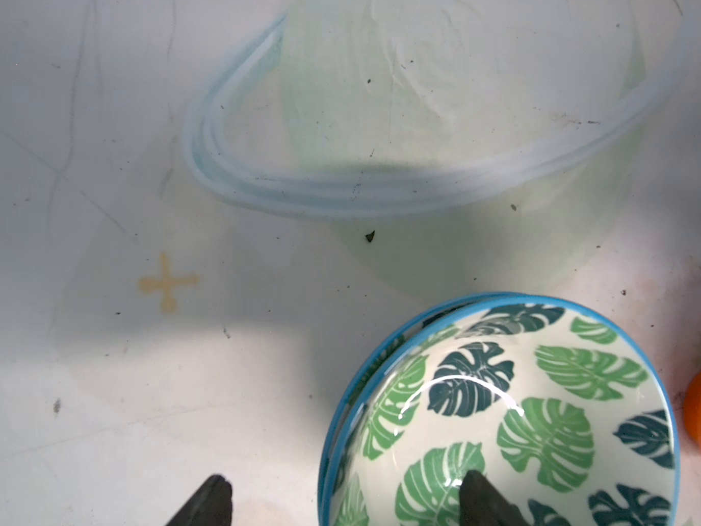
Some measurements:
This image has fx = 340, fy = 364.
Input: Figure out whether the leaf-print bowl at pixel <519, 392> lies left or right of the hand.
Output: Right
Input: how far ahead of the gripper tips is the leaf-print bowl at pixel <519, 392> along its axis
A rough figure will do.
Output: Approx. 0.05 metres
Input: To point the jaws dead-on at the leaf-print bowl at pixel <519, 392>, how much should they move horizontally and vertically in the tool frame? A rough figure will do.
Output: 0.08 metres right / 0.02 metres down
